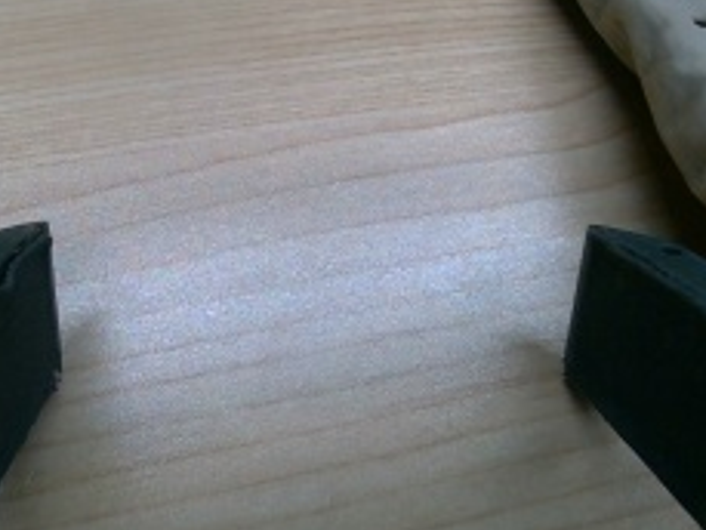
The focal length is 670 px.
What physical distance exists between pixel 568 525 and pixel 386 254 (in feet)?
0.151

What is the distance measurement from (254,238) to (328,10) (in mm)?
54

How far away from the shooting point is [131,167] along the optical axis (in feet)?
0.366

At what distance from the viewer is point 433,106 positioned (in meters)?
0.127

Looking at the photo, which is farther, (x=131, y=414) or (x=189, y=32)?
(x=189, y=32)

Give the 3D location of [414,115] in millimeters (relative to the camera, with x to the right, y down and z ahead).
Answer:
(11, -28, 125)

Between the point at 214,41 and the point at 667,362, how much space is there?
0.094m

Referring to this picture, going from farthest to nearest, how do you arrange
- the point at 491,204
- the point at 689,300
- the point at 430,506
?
1. the point at 491,204
2. the point at 430,506
3. the point at 689,300

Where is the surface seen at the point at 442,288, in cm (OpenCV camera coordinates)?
(1.4, 0.4, 11.1)

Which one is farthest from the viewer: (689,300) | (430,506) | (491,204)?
(491,204)

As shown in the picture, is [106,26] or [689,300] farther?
[106,26]

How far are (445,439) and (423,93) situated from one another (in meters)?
0.063

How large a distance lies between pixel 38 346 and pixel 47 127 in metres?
0.052

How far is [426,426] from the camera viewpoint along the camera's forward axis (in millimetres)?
101

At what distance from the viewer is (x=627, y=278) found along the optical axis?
0.276 ft

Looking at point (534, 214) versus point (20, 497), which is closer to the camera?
point (20, 497)

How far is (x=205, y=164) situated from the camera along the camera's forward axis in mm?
114

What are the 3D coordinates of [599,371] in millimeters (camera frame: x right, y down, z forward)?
(30, 13, 91)

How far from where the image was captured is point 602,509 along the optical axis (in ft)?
0.330

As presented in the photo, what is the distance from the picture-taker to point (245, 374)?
10.0 cm

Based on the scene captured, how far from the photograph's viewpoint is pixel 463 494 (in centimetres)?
9.8

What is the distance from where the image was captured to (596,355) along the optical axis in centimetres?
9.1

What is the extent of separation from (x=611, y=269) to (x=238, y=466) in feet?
0.182
